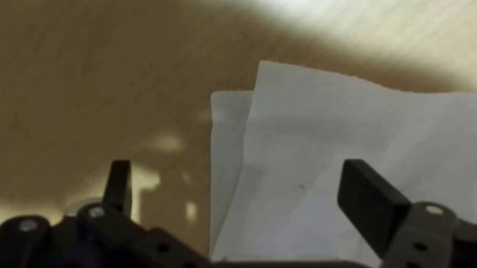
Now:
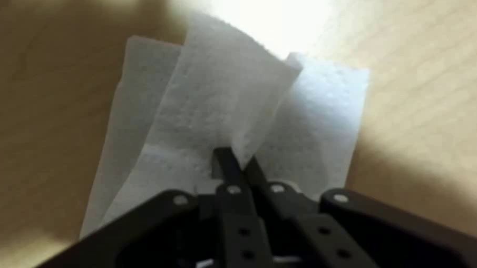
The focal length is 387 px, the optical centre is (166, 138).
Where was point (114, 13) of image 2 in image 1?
out of view
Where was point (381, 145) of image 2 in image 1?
[399, 57]
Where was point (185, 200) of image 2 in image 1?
on the gripper
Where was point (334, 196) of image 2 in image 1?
on the gripper
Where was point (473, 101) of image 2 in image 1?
out of view
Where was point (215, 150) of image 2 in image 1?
moved
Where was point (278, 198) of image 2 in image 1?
on the gripper
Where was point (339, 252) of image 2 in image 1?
on the gripper
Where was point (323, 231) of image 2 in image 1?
on the gripper
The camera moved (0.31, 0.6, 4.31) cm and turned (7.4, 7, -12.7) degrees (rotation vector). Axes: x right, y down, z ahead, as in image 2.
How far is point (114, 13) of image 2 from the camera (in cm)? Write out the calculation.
Same point in image 1: out of view, so can't triangulate
Depth by eye ≈ 18.7 cm
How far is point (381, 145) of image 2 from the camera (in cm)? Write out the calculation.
Same point in image 1: (399, 57)
Lens distortion: small
Corrected for the turn = (399, 57) rotated by (-7.4, -7, 12.7) degrees = (343, 155)
Shift in x = 343 - 381 = -38 px
Pixels from centre = 343 - 166 = 177 px
Depth = (focal length × move right - pixels from centre × move ahead) / shift = (387 × 0.31 - 177 × 4.31) / (-38) = (119.97 - 762.87) / (-38) = -642.9 / (-38) = 16.9 cm
